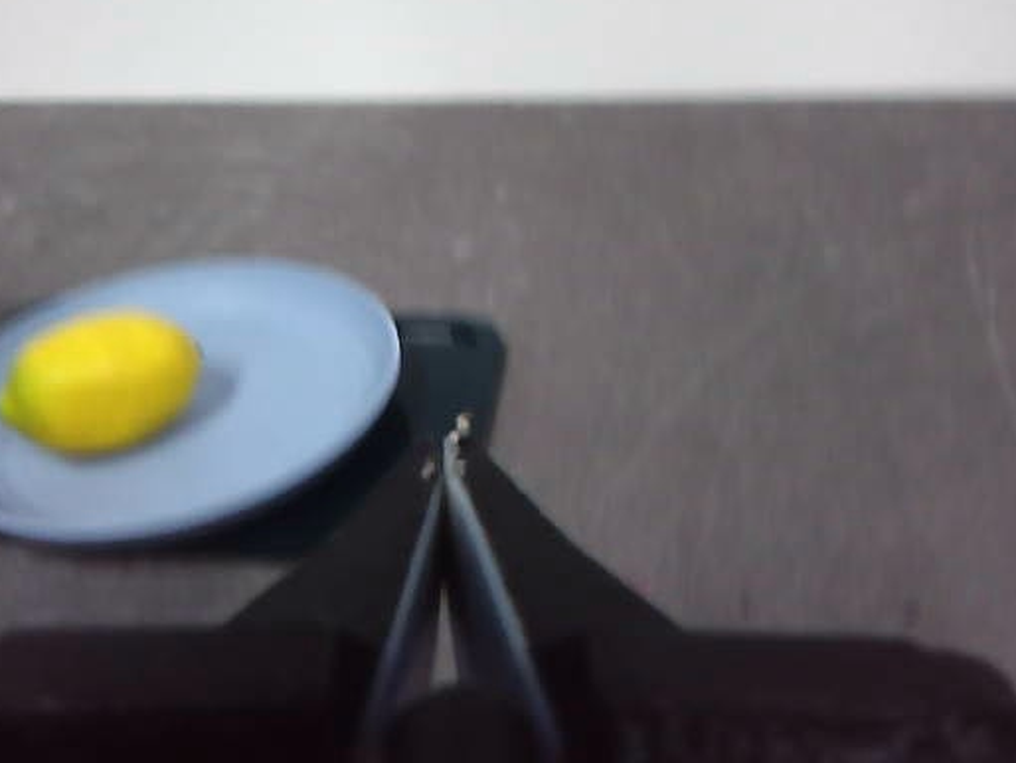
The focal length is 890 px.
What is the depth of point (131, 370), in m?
0.37
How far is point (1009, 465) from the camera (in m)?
0.36
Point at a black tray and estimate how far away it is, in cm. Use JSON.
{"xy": [453, 356], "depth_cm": 44.1}
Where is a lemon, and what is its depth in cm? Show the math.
Pixel: (97, 382)
Edges: (99, 313), (99, 453)
Size in the image = 453 − 313 = 140 px
True size ≈ 5.9 cm
Distance = focal length × true size ÷ size in the image = 890 × 5.9 ÷ 140 = 37.5 cm
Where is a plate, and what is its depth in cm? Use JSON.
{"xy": [299, 346], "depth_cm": 44.2}
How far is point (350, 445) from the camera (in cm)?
35.4
